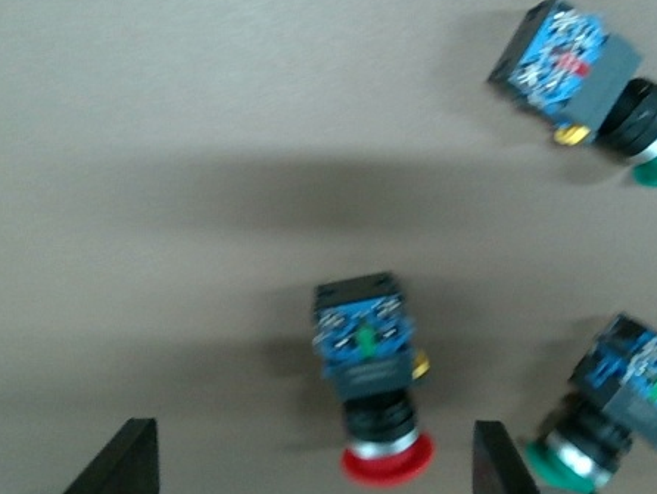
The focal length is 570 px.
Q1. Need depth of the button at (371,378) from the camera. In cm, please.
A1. 21.8 cm.

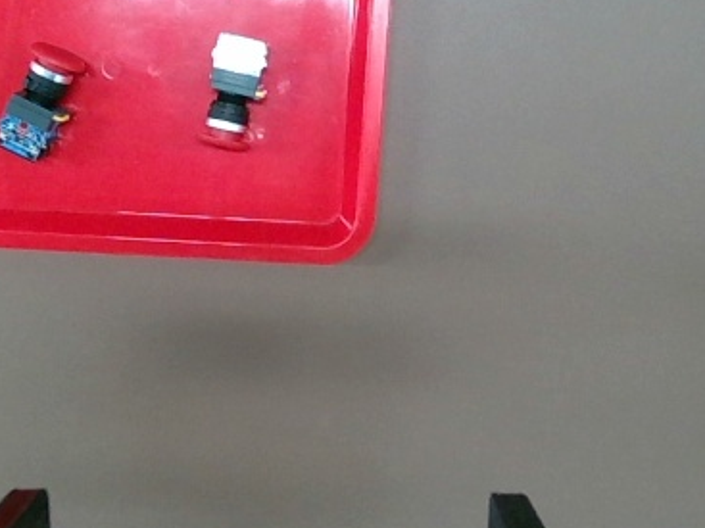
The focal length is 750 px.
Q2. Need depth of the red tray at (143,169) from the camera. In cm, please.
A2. 54.6 cm.

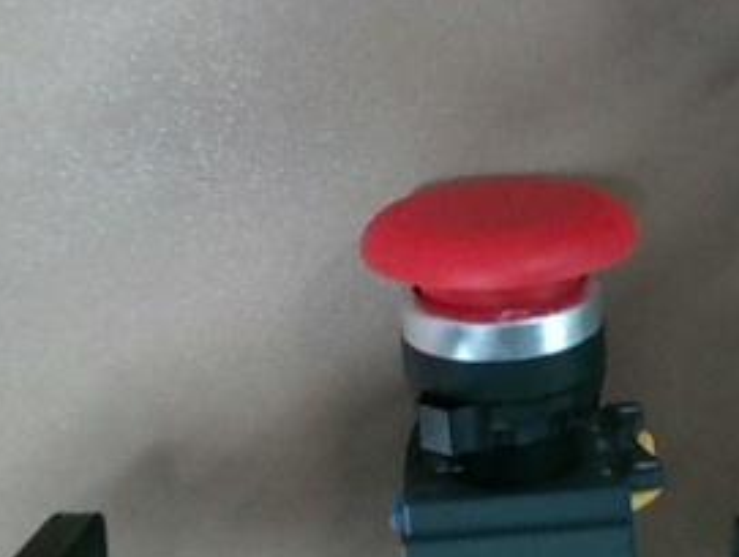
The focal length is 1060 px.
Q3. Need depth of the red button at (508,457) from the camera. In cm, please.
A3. 14.7 cm.

